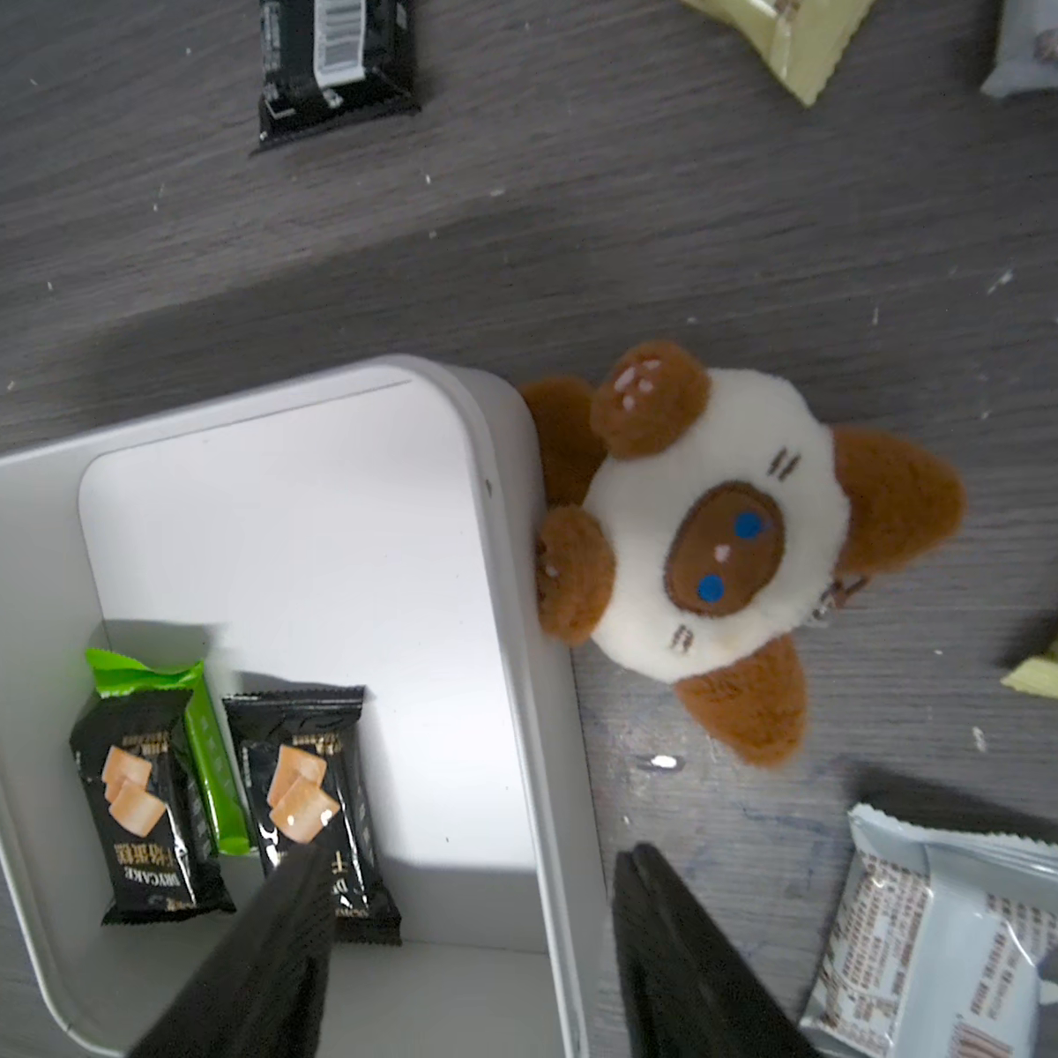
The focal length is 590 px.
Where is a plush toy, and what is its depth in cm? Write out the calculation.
Location: (711, 531)
Edges: (528, 405), (835, 605)
Size in the image = √((835 - 528)² + (605 - 405)²) = 366 px
Physical size ≈ 9.1 cm
Depth = focal length · physical size / size in the image = 590 · 9.1 / 366 = 14.7 cm
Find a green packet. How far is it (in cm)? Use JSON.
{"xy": [211, 742], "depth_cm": 21.8}
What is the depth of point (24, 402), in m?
0.24
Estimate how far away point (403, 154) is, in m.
0.18
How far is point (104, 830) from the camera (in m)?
0.21
